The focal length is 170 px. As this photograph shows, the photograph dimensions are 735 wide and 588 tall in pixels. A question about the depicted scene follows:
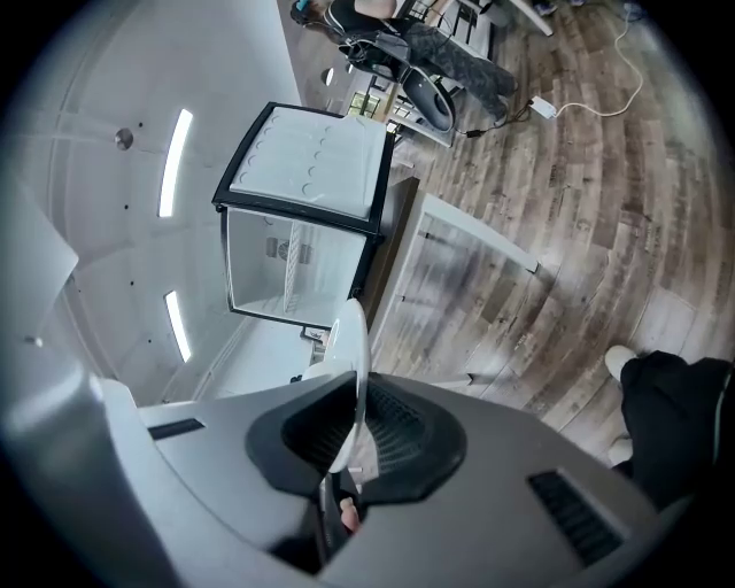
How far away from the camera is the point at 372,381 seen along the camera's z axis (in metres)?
0.10

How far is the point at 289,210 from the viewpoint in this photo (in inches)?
15.00

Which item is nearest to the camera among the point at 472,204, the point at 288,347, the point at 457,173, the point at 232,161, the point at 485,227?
the point at 232,161

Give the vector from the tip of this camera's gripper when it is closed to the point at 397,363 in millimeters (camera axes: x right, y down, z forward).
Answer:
(328, 691, 1580)

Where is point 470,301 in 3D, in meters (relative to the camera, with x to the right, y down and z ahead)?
(0.661, 0.067, 1.010)

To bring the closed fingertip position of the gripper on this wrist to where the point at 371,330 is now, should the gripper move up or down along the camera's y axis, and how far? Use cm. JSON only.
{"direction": "down", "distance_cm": 7.0}

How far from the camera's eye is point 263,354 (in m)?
4.52

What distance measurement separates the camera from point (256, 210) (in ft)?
1.24

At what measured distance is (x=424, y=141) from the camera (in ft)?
6.49

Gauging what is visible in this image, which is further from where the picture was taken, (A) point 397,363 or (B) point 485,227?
(A) point 397,363

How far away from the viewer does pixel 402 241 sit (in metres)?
0.45

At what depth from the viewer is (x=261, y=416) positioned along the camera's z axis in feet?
0.17

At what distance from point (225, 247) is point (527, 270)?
1256 millimetres

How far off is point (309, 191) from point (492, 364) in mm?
1098

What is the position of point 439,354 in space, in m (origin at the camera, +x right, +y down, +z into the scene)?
(0.529, 0.461, 1.167)

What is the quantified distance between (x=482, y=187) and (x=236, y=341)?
6419 mm

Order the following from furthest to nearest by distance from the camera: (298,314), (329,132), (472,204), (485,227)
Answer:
(472,204) > (298,314) > (485,227) > (329,132)

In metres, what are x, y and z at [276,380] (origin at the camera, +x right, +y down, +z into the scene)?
(-2.442, 2.430, 4.082)

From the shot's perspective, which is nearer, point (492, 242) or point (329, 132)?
point (329, 132)

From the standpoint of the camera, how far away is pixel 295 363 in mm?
4598

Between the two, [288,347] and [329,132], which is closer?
[329,132]

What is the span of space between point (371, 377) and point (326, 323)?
1.941ft

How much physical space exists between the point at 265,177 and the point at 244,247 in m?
0.27

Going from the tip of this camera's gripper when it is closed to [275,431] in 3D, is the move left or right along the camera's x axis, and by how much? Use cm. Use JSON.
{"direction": "left", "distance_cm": 2.5}

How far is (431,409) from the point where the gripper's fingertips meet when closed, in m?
0.06

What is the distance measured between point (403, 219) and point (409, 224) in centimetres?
2.7

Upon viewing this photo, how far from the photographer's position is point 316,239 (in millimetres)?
676
